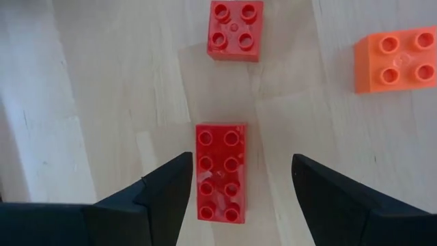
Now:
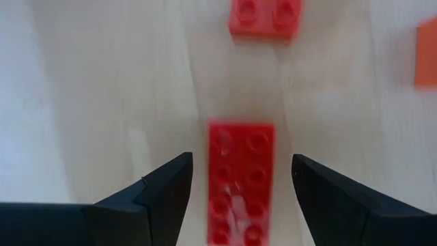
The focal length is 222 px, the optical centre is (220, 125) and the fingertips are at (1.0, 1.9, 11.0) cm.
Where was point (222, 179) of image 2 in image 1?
[206, 169]
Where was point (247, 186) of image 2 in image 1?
[226, 174]
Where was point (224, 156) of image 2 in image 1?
[208, 152]
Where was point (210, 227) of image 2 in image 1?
[199, 205]
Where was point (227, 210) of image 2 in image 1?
[212, 192]
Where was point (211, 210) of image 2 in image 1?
[199, 192]
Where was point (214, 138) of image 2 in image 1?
[199, 137]
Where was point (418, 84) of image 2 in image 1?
[358, 91]
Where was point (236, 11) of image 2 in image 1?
[210, 40]
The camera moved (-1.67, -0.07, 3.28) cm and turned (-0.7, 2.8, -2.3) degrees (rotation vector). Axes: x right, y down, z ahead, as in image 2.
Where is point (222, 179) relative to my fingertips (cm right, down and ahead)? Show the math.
Same point in image 1: (206, 169)
Lens distortion: small
Corrected for the turn = (206, 169) rotated by (0.7, -2.8, 2.3) degrees = (193, 166)
Shift in x = 193 − 222 = -29 px
Pixels from centre = 193 − 220 = -27 px
Depth = (focal length × move right − pixels from centre × move ahead) / shift = (222 × (-1.67) − (-27) × 3.28) / (-29) = (-370.74 − (-88.56)) / (-29) = -282.18 / (-29) = 9.7 cm
Right of the camera = (x − centre x) × depth / focal length = (222 − 220) × 9.7 / 222 = 0.1 cm
Down from the camera = (y − centre y) × depth / focal length = (179 − 125) × 9.7 / 222 = 2.4 cm
Offset = (right, down, depth) − fingertips = (0.1, 2.4, 9.7) − (1.0, 1.9, 11.0) = (-0.9, 0.5, -1.3) cm
Between the fingers? yes
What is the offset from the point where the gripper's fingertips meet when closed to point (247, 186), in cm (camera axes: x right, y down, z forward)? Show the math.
Same point in image 1: (226, 174)
Lens distortion: small
Corrected for the turn = (226, 174) rotated by (0.7, -2.8, 2.3) degrees = (213, 171)
Shift in x = 213 − 247 = -34 px
Pixels from centre = 213 − 220 = -7 px
Depth = (focal length × move right − pixels from centre × move ahead) / shift = (222 × (-1.67) − (-7) × 3.28) / (-34) = (-370.74 − (-22.96)) / (-34) = -347.78 / (-34) = 10.2 cm
Right of the camera = (x − centre x) × depth / focal length = (247 − 220) × 10.2 / 222 = 1.2 cm
Down from the camera = (y − centre y) × depth / focal length = (186 − 125) × 10.2 / 222 = 2.8 cm
Offset = (right, down, depth) − fingertips = (1.2, 2.8, 10.2) − (1.0, 1.9, 11.0) = (0.2, 0.9, -0.8) cm
Between the fingers? yes
